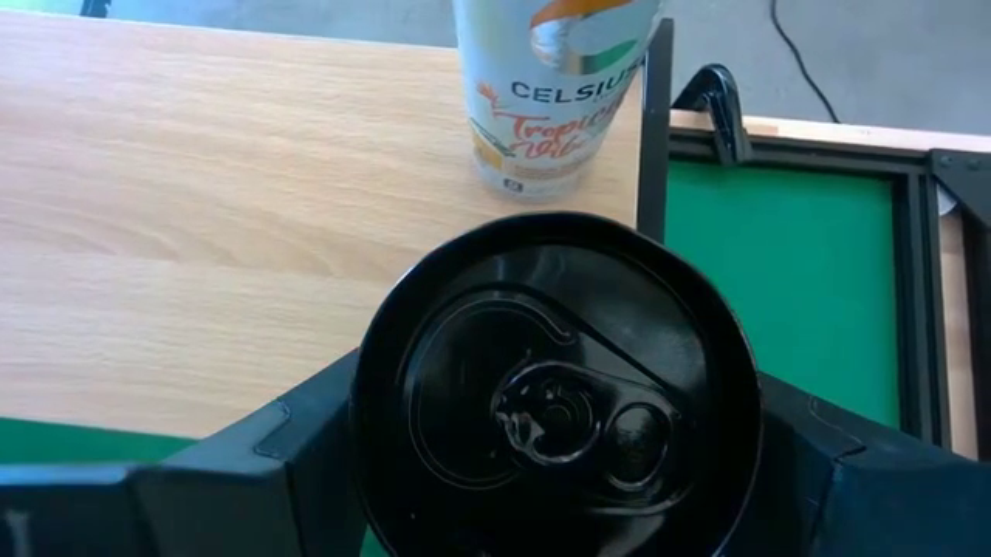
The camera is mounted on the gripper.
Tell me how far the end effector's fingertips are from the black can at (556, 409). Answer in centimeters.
roughly 3.3 cm
